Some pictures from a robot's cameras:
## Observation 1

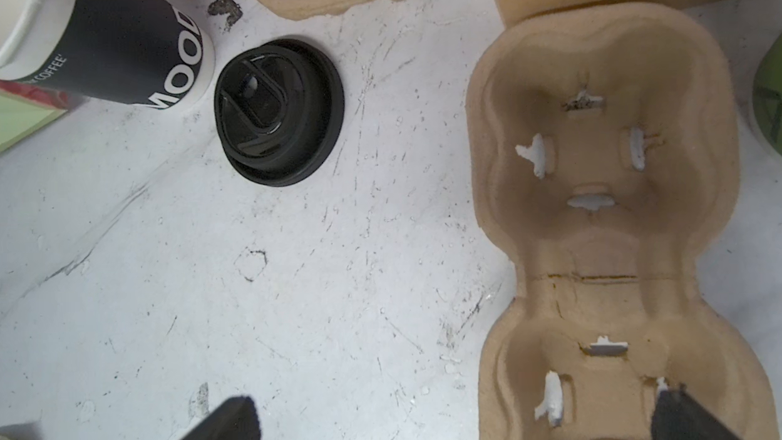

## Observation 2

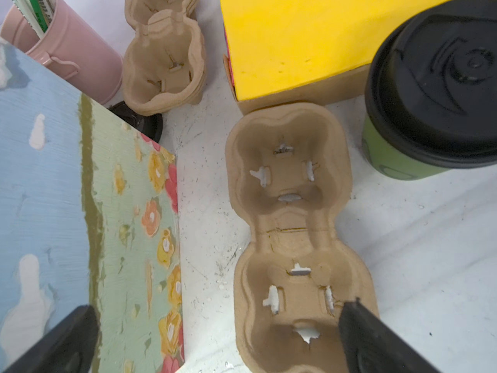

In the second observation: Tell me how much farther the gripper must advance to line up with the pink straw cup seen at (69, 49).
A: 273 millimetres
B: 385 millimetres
A: 273 millimetres
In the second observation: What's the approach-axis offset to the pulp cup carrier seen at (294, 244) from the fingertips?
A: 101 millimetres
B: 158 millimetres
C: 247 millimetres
A: 101 millimetres
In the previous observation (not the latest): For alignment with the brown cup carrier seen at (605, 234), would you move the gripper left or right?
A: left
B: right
B: right
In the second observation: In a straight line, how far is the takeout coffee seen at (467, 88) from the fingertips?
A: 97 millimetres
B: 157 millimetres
B: 157 millimetres
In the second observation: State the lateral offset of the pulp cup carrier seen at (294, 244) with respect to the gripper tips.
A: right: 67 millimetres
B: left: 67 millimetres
A: right: 67 millimetres
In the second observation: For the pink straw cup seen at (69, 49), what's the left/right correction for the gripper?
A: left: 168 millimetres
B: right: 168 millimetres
A: left: 168 millimetres
